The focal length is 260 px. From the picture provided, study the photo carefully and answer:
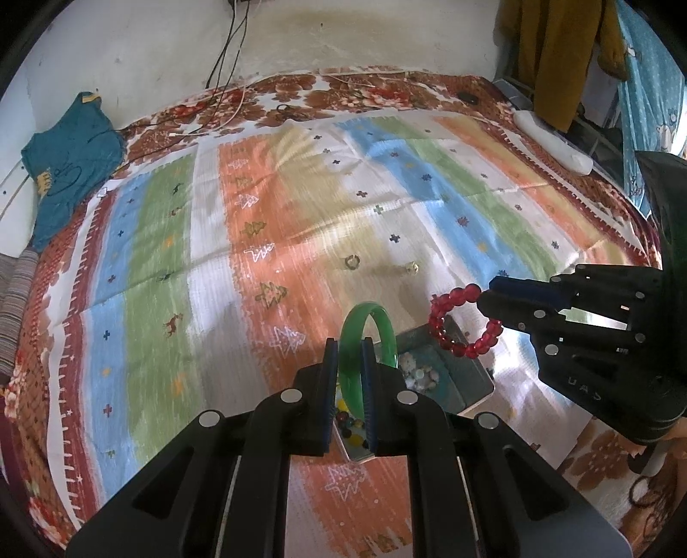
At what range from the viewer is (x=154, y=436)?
0.633 ft

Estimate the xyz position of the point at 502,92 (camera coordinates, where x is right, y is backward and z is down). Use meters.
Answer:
(0.726, -0.838, -0.902)

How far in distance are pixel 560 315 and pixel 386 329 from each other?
0.102 metres

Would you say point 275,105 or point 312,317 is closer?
point 312,317

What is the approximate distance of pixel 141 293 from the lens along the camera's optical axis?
0.960 ft

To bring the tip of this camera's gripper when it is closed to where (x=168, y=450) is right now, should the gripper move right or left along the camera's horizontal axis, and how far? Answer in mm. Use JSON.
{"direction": "left", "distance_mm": 45}

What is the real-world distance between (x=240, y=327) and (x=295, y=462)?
16.0 centimetres

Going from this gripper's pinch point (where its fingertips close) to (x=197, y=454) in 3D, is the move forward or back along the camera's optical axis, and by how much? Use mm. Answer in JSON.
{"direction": "back", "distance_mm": 85}

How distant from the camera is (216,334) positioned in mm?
274

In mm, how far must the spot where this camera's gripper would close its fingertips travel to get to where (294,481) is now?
168

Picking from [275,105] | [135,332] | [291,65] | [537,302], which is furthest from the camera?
[291,65]

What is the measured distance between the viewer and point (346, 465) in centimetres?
20.8

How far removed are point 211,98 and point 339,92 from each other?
0.448 m

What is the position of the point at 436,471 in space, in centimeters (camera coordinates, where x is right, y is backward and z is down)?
(2.0, -4.5, 4.1)

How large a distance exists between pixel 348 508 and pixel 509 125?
1.234 m

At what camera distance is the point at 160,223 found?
375 mm

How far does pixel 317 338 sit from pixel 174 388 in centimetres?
17.8

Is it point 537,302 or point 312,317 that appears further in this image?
point 312,317

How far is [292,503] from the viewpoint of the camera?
176 mm

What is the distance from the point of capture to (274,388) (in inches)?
9.66

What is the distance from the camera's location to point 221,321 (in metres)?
0.285

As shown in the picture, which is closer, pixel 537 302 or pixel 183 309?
pixel 537 302

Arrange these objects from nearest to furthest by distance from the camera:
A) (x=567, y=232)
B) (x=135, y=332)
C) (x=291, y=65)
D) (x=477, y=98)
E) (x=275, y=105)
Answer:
1. (x=135, y=332)
2. (x=567, y=232)
3. (x=275, y=105)
4. (x=291, y=65)
5. (x=477, y=98)

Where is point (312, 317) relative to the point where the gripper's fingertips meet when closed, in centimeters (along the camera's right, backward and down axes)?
(-4.1, -17.4, 0.5)

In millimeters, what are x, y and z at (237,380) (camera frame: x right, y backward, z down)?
(-116, -245, 102)

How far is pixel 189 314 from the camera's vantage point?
0.283 meters

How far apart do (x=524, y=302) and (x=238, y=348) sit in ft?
0.882
